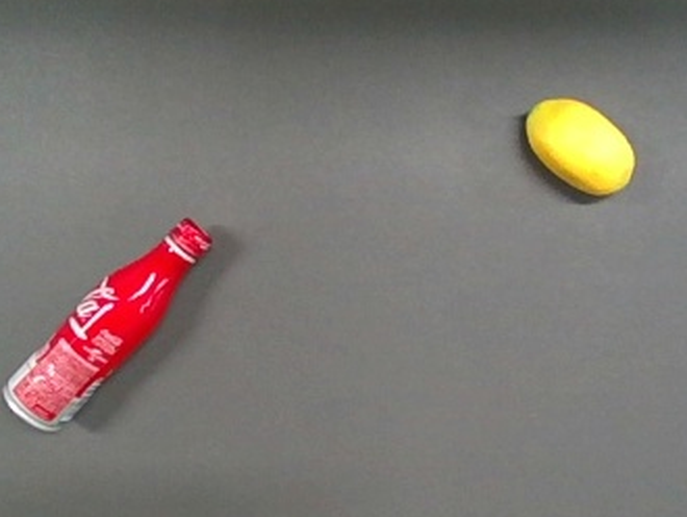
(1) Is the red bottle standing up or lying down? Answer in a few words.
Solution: Lying on its side
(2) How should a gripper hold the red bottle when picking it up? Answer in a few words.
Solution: Gently, around its middle
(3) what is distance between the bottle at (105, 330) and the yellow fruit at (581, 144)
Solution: 33.3 cm
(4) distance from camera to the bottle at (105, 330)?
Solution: 54.5 cm
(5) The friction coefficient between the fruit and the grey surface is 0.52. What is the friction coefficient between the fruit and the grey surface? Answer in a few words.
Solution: 0.52
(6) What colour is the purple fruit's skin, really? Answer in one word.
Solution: Yellow
